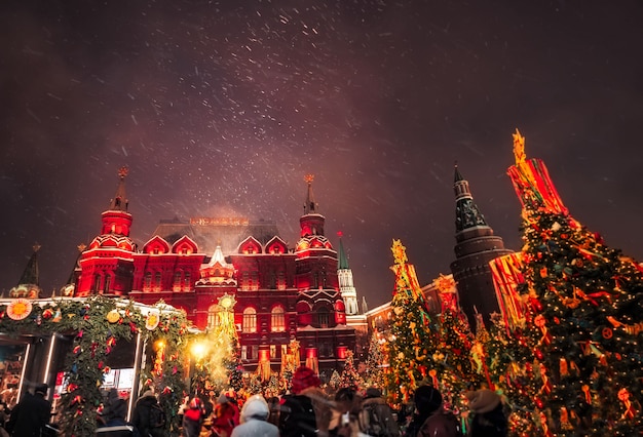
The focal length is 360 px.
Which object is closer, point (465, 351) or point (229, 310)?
point (465, 351)

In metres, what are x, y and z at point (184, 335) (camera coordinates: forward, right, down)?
(13.38, -5.13, 4.40)

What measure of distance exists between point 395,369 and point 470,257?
42.1 metres

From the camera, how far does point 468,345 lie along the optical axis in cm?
1309

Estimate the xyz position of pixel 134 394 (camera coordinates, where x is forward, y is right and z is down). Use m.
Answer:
(11.88, -6.22, 5.85)

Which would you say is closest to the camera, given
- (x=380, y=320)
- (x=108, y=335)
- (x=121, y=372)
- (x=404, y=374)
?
(x=108, y=335)

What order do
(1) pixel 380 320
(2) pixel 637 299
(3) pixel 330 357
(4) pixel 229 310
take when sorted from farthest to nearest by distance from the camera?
1. (1) pixel 380 320
2. (3) pixel 330 357
3. (4) pixel 229 310
4. (2) pixel 637 299

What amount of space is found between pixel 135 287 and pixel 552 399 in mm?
42816

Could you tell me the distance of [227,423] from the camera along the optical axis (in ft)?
18.0

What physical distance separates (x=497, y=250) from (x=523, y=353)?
150ft

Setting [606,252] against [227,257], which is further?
[227,257]

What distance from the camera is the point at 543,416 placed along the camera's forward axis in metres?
6.43

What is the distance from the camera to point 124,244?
41719 mm

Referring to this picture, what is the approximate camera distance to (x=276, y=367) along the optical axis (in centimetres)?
3919

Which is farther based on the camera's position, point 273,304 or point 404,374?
point 273,304

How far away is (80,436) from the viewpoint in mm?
8773

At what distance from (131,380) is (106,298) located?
4.54 m

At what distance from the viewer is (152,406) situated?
7199mm

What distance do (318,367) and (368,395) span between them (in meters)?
36.1

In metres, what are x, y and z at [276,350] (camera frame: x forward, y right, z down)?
(39.97, -4.99, 14.74)

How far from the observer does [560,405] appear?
5816 mm

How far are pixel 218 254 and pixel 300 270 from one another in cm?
1022

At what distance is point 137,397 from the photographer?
39.4 feet
